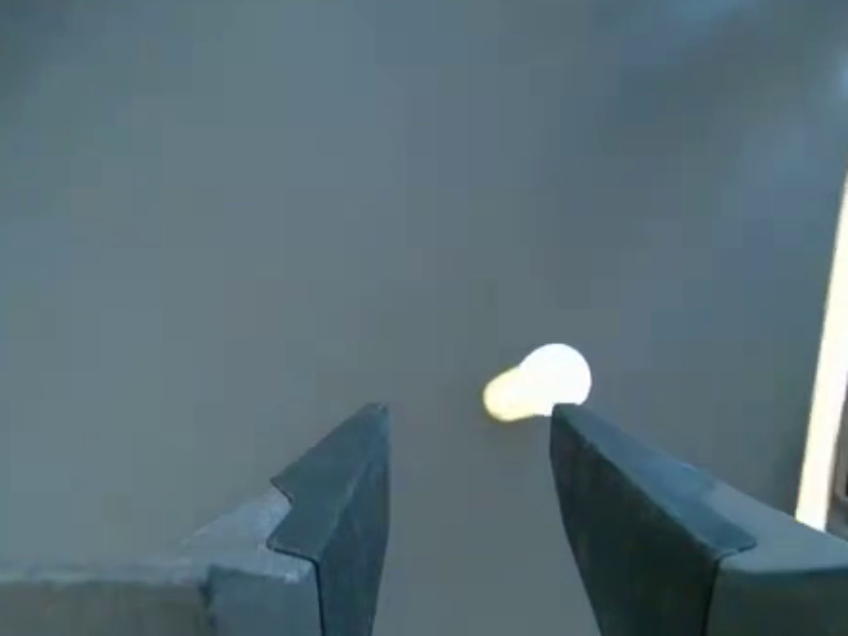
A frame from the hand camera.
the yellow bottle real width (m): 0.026
